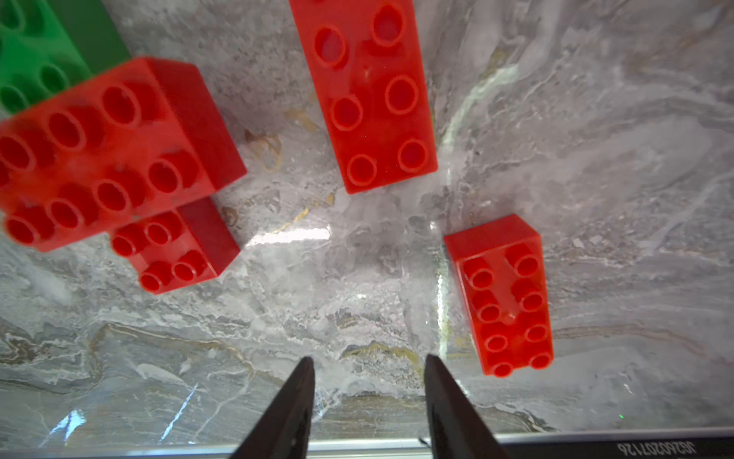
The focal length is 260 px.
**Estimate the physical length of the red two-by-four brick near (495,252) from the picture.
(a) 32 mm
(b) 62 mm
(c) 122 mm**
(b) 62 mm

